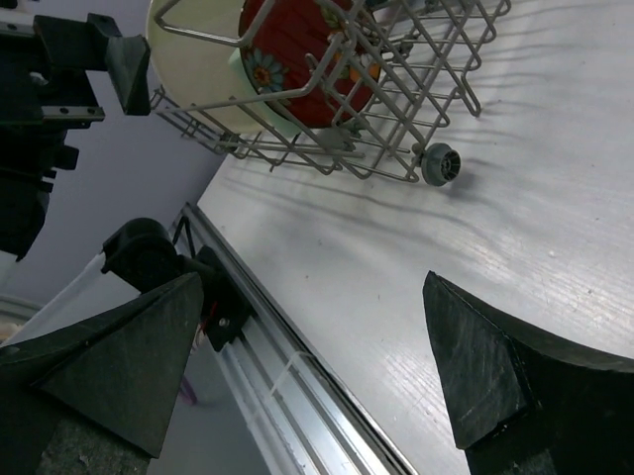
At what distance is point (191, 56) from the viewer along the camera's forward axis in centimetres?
47.6

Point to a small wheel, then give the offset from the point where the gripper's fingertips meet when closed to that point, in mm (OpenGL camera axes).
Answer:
[439, 163], offset (97, 76, -163)

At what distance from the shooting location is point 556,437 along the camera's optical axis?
64 mm

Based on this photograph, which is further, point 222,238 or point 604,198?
point 222,238

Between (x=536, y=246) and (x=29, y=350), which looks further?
(x=536, y=246)

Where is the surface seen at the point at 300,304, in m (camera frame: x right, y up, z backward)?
(-0.026, -0.073, -0.415)

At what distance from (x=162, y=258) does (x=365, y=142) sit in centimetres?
26.7

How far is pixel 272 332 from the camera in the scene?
1.387 feet

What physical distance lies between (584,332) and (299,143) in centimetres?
42.8

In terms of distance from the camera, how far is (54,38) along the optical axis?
1.054 feet

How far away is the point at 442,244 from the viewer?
32.2 centimetres

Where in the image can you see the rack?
(396, 147)

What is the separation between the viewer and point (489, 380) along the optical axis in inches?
3.52

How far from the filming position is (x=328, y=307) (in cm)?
38.3

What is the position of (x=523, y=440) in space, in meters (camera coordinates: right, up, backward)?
(0.038, -0.040, -0.074)

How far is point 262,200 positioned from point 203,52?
0.680 feet

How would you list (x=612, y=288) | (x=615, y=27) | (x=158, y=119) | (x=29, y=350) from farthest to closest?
1. (x=158, y=119)
2. (x=615, y=27)
3. (x=612, y=288)
4. (x=29, y=350)

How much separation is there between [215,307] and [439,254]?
311 millimetres

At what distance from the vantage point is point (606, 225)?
0.243 m
